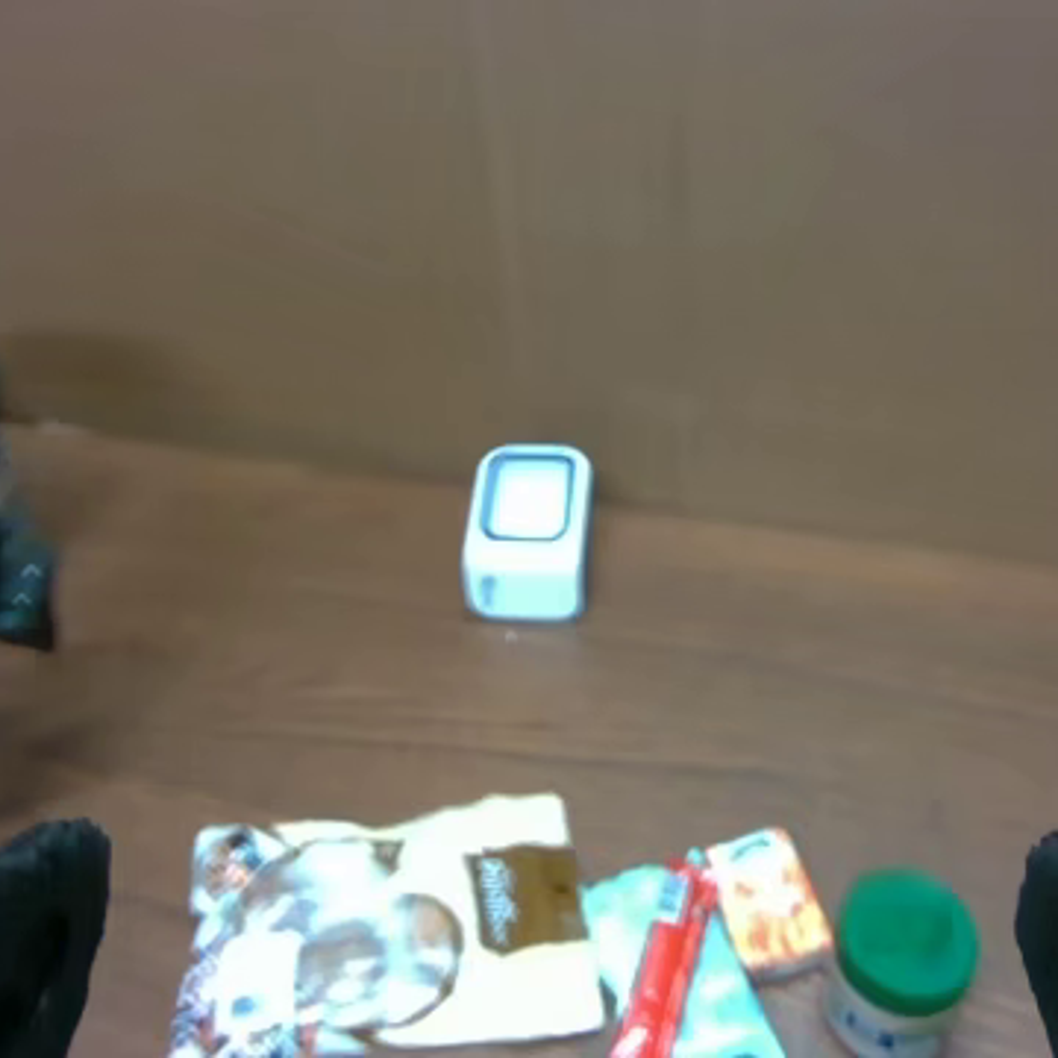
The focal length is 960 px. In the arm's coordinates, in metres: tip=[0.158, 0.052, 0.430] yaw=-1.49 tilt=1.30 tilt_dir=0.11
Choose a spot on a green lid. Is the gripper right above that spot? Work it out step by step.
Green lid: pixel (906, 924)
Going straight down, the gripper lands: below the image
Error right in the image ≈ 0.133 m
Error up in the image ≈ 0.177 m
Image right, in the arm's axes = (cos(yaw), sin(yaw)) = (cos(-1.49), sin(-1.49)) = (0.081, -0.997)
Image up, in the arm's axes = (-sin(yaw), cos(yaw)) = (0.997, 0.081)
Move = error right · image right + error up · image up = 0.133 · (0.081, -0.997) + 0.177 · (0.997, 0.081) = (0.187, -0.118) m
Goal = tip + move = (0.158, 0.052) + (0.187, -0.118) = (0.345, -0.066) m
Distance to move = √(0.187² + (-0.118)²) = 0.221 m
Lined up (within 0.02 m)? 0.221 ≥ 0.02, so no
